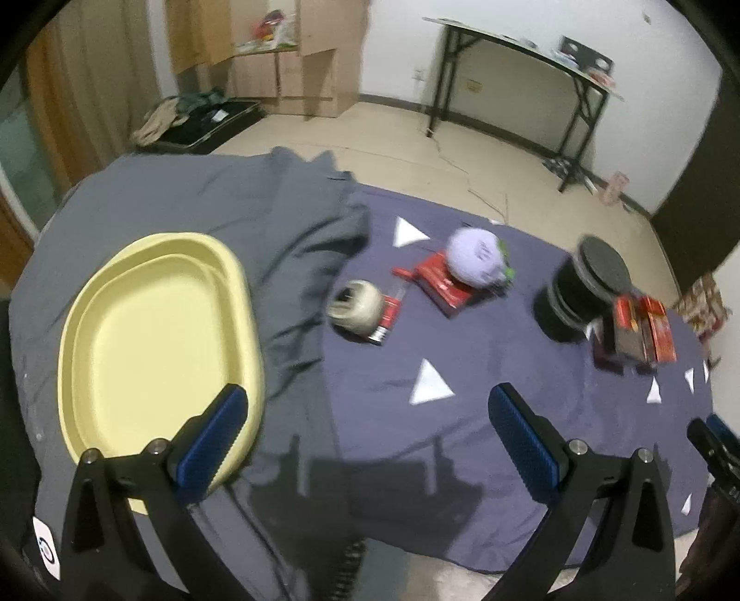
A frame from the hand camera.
**Question:** Need depth of pixel x=245, y=472 from the camera. In centimeters, please. Roughly is fine.
**Answer:** The depth is 19 centimeters.

**Question:** Please give distance of pixel x=265, y=286 from pixel x=245, y=472. In centimeters, please. Roughly is fine.
**Answer:** About 17 centimeters apart.

**Question:** Depth of pixel x=188, y=179 minus depth of pixel x=265, y=286? In centimeters, please. Roughly is fine.
**Answer:** 11 centimeters more distance.

**Question:** Depth reading at pixel x=500, y=342? In centimeters, please. Roughly is fine.
**Answer:** The camera is 26 centimeters from pixel x=500, y=342.

